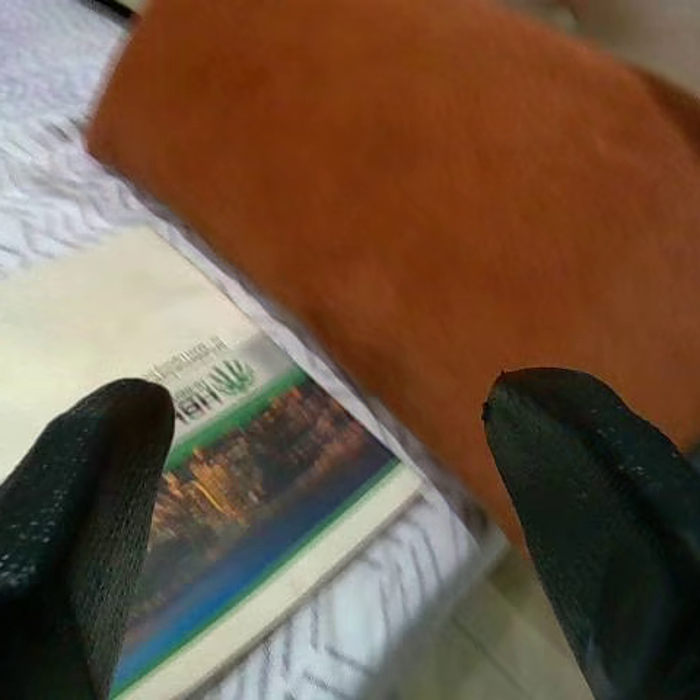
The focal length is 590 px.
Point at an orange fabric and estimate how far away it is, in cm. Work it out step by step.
Position in the image: (471, 197)
Edge pixels: (319, 338), (585, 47)
Size in pixels = √((585 − 319)² + (338 − 47)²) = 394 px
Actual size ≈ 20.8 cm
Distance from the camera = focal length × actual size / size in pixels = 590 × 20.8 / 394 = 31.1 cm
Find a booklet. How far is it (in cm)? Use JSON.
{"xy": [277, 484], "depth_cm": 32.5}
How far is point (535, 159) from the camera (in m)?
0.283
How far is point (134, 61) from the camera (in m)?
0.455
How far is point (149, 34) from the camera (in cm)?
44.5
